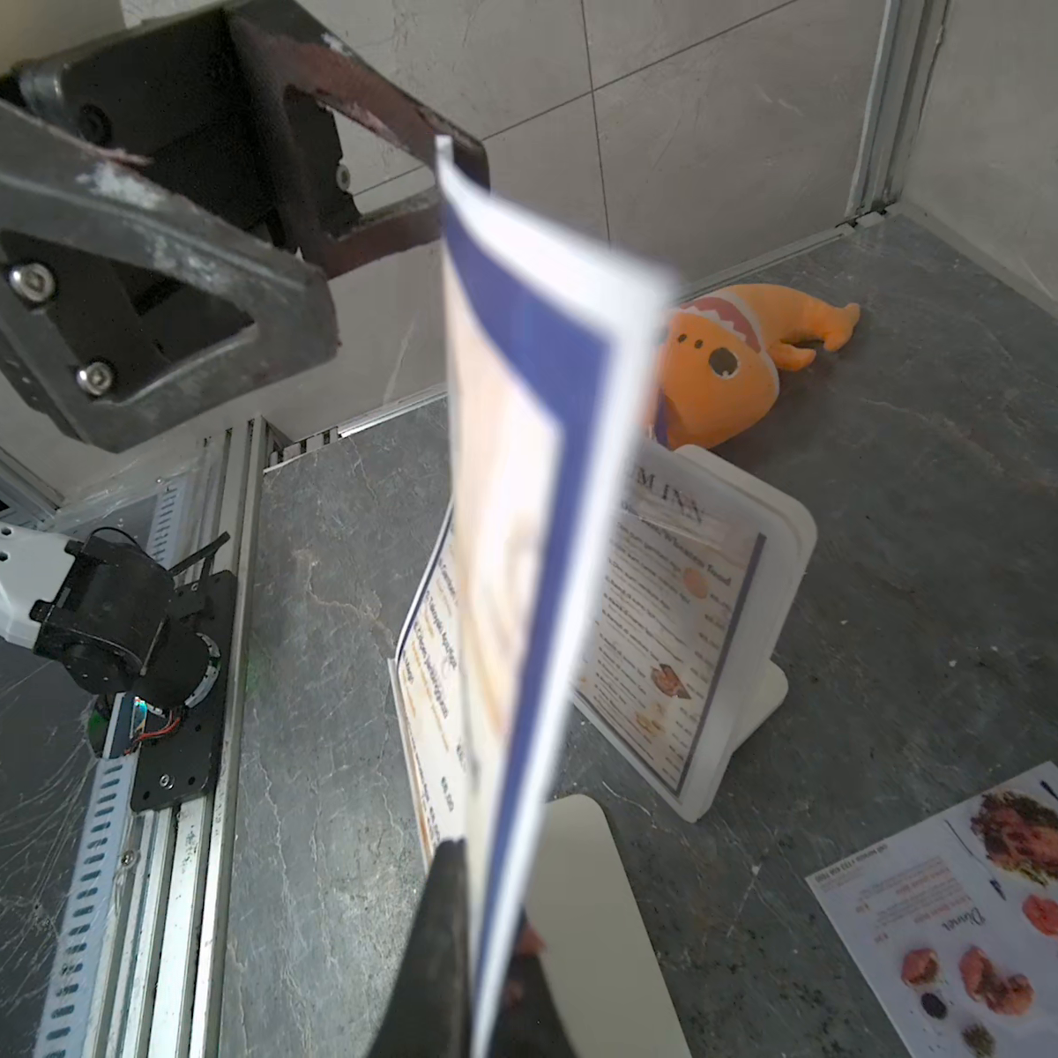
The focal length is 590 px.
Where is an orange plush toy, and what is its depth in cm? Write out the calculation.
Pixel: (736, 332)
Edge pixels: (694, 300), (778, 394)
Size in the image = √((778 - 694)² + (394 - 300)²) = 126 px
Real size ≈ 9.2 cm
Distance from the camera = focal length × real size / size in the image = 590 × 9.2 / 126 = 43.1 cm
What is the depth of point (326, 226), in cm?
17.2
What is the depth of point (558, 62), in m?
0.521
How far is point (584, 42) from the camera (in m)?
0.513
